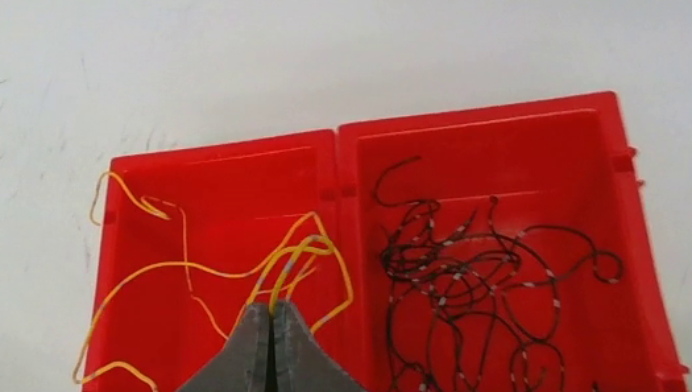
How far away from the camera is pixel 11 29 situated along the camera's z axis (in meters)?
0.465

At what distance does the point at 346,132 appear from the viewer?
0.270 metres

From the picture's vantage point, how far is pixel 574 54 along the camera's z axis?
362 mm

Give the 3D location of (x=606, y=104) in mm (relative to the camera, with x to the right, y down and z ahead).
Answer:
(108, -37, 256)

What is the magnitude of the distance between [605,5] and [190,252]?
0.958 ft

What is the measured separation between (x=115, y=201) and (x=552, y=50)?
0.270 metres

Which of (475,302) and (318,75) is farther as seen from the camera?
(318,75)

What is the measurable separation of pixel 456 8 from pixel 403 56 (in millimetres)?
47

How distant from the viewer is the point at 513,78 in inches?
14.26

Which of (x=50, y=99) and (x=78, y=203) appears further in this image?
(x=50, y=99)

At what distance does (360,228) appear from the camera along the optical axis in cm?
24.9

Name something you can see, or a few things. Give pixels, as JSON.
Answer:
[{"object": "yellow cable", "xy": [160, 267]}]

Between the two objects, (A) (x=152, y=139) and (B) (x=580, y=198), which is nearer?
(B) (x=580, y=198)

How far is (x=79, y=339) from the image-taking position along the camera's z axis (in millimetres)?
335

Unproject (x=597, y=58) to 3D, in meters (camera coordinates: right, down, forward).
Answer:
(0.145, -0.079, 0.359)

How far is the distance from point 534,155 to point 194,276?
200 millimetres

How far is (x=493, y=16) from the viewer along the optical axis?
384 millimetres

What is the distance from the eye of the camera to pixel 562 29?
371 millimetres
